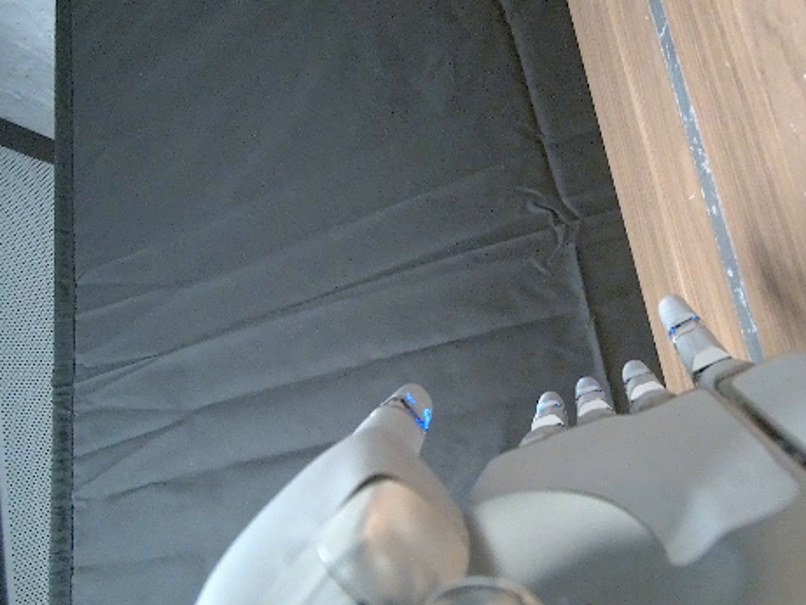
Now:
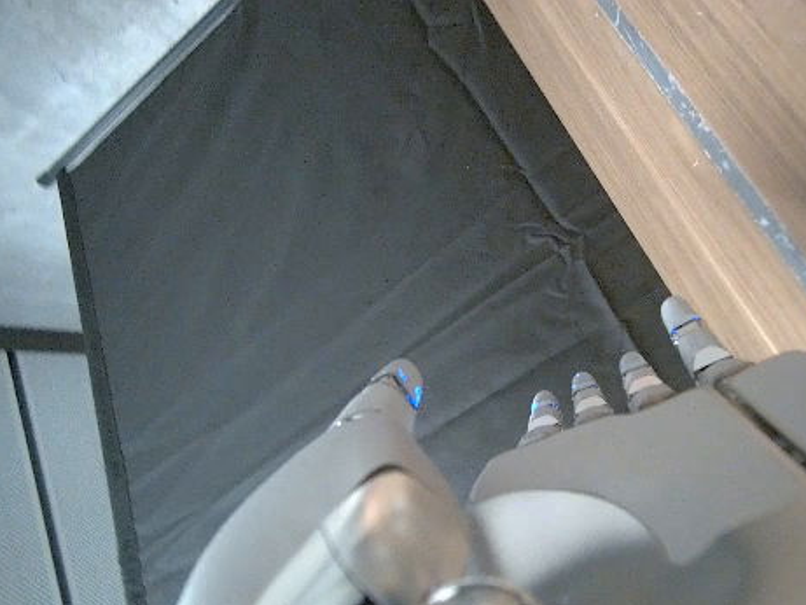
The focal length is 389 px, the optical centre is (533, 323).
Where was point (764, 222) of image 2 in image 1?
[730, 273]
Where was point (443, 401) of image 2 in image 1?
[404, 332]
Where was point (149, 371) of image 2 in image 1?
[119, 206]
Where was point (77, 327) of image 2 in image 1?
[49, 132]
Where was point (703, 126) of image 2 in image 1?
[705, 167]
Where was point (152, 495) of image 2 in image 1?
[99, 330]
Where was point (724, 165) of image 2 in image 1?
[713, 209]
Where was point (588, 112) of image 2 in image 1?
[617, 105]
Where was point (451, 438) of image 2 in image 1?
[406, 368]
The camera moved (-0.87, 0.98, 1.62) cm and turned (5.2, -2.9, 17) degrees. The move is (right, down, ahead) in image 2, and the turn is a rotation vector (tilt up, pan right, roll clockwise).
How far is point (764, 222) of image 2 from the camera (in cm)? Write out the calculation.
Match in image 1: (730, 273)
Lens distortion: small, but non-square pixels can throw off triangulation
Estimated depth ≈ 22.4 cm
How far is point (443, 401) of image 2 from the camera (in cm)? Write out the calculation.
Match in image 1: (404, 332)
Lens distortion: small
With the camera's turn undone = (404, 332) rotated by (-5.2, 2.9, -17) degrees = (437, 401)
Parallax in x = 437 - 443 = -6 px, too small to triangulate
Estimated depth ≈ 50.2 cm
